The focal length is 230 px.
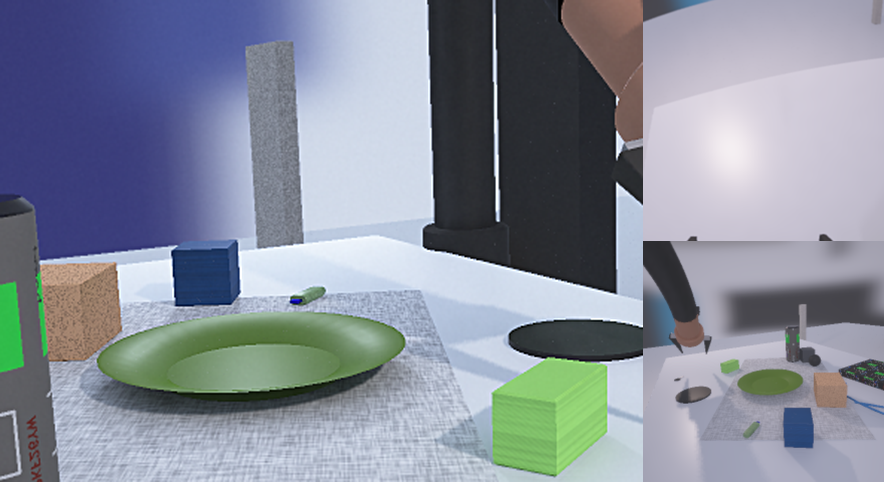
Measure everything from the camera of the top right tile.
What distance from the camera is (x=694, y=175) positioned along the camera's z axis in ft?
0.829

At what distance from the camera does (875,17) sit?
6.846 ft

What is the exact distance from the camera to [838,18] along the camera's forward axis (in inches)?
90.11

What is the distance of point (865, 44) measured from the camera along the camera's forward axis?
5.832 feet

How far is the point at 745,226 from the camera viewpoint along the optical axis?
20.3cm

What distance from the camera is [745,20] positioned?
2.486 metres

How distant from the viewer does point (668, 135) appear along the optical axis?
0.309 meters

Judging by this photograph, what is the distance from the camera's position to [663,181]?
0.250m

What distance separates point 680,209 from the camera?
0.724ft
